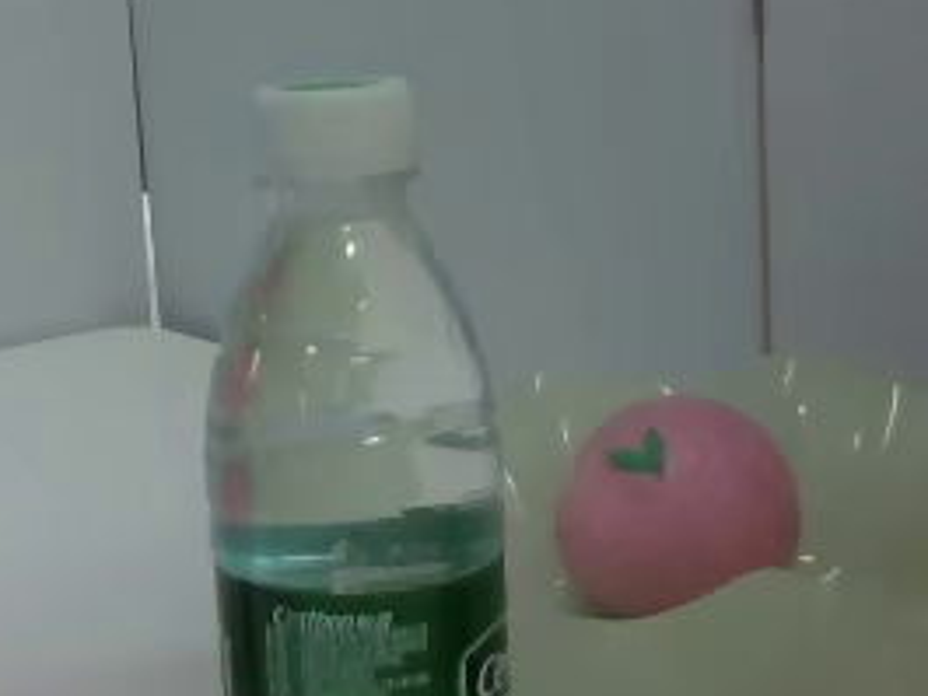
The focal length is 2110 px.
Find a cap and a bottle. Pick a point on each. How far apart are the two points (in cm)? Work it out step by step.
Cap: pixel (330, 131), depth ≈ 40.5 cm
Bottle: pixel (351, 421), depth ≈ 40.7 cm
Gap across the image ≈ 5.6 cm
Depth gap = 40.7 - 40.5 = 0.2 cm
Straight-line distance = √(gap across the image² + depth gap²) = √(5.6² + 0.2²) = 5.6 cm
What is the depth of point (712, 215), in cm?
69.5
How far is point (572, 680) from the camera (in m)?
0.494
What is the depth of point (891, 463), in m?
0.596
